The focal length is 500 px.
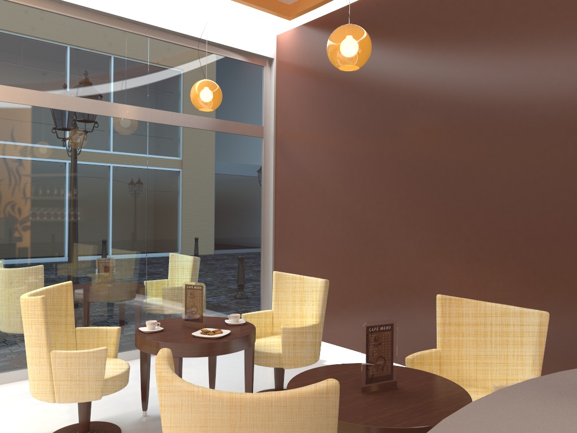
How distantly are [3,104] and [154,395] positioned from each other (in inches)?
113

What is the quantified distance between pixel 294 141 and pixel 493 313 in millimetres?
3521

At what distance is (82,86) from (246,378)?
3.22 m

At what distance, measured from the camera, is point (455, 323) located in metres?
3.20

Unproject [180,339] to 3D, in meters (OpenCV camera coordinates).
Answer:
(-0.73, 0.83, 3.37)

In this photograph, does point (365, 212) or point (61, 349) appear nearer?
point (61, 349)

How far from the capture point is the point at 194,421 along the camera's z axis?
5.02 ft

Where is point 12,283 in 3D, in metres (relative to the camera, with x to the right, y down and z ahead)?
(-2.47, 0.60, 4.48)

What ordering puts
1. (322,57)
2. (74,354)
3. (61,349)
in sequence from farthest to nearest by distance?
1. (322,57)
2. (61,349)
3. (74,354)

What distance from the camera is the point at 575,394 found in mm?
1183

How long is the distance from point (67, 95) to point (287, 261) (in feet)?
9.92

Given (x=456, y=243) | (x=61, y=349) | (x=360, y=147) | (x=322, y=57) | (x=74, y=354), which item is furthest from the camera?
(x=322, y=57)

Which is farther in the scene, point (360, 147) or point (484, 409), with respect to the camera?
point (360, 147)

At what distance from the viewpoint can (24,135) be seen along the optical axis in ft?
14.9

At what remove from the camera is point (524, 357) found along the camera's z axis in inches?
113

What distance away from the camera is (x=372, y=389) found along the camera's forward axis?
2.39 m

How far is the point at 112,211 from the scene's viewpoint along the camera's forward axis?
16.6ft

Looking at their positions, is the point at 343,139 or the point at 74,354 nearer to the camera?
the point at 74,354

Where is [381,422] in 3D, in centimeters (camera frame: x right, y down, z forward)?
(38, 84, 204)

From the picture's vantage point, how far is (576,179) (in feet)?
11.2

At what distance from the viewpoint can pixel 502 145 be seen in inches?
155

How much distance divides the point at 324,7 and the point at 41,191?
3.58 metres

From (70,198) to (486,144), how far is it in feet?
12.5
